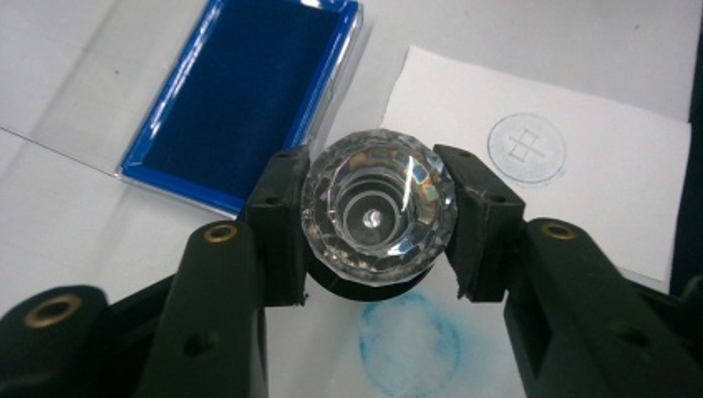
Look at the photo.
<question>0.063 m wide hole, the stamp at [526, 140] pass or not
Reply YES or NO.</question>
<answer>YES</answer>
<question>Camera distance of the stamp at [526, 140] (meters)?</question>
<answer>Estimated at 0.188 m.</answer>
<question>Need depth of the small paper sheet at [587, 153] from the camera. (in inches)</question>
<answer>Roughly 7.2 in from the viewpoint.</answer>
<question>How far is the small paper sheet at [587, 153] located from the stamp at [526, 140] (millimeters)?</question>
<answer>About 31 mm, straight-line.</answer>
